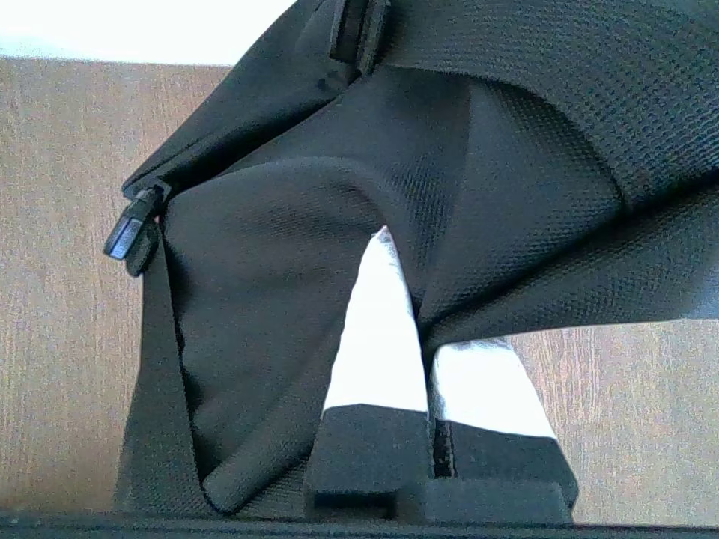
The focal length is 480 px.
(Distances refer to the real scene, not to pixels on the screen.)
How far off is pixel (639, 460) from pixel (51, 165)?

99.3 cm

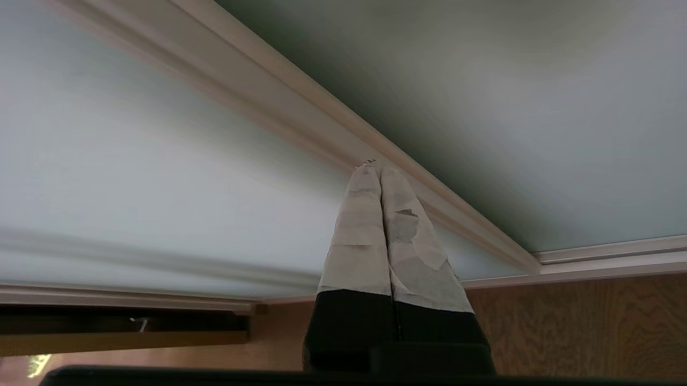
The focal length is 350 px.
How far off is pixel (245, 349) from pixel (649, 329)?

109.4 cm

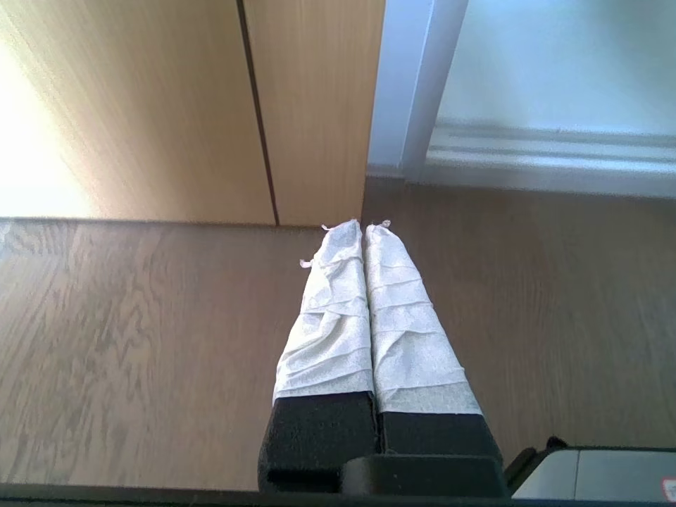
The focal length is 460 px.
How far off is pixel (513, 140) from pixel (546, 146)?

6.3 cm

